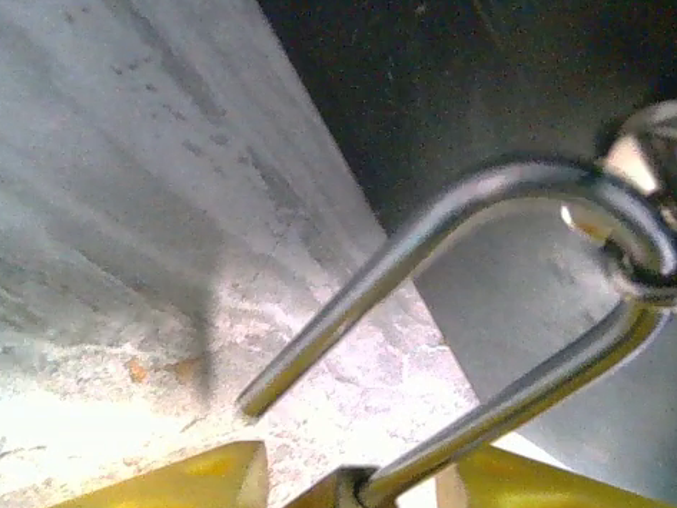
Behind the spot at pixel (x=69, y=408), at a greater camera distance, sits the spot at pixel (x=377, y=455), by 2 inches.
